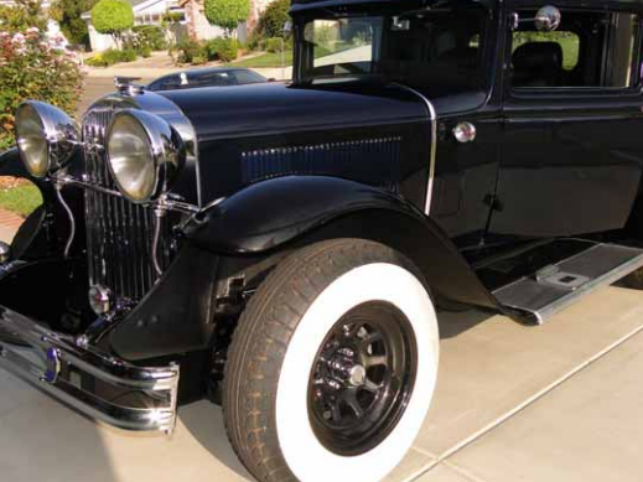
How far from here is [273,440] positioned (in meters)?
2.03

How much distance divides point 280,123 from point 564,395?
163 centimetres

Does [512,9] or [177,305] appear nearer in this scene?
[177,305]

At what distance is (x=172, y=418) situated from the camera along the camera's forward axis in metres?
2.04

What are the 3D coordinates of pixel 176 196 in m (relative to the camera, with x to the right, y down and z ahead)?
(-0.48, -0.15, 2.33)

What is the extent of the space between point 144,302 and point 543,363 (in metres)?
1.95

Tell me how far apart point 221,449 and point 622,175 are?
2.45 meters

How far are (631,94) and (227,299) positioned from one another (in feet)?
8.12

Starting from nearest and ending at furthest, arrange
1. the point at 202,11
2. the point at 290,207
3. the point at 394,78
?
the point at 290,207 → the point at 394,78 → the point at 202,11

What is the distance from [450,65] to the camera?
9.89ft

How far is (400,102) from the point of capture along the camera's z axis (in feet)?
9.13

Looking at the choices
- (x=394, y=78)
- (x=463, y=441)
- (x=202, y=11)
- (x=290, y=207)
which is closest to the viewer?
(x=290, y=207)

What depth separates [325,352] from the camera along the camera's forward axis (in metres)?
2.27

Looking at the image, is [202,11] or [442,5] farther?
[202,11]

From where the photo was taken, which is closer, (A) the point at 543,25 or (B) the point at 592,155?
(A) the point at 543,25

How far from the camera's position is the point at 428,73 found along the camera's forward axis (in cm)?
307

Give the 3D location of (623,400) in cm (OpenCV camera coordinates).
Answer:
(124, 66, 287)

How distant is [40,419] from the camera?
9.62 feet

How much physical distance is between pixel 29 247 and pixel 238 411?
63.9 inches

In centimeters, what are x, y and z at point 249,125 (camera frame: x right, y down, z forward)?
(-25, -40, 243)

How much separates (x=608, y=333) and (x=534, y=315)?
97 cm

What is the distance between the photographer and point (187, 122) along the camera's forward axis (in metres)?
2.33

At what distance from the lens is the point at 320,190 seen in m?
2.16
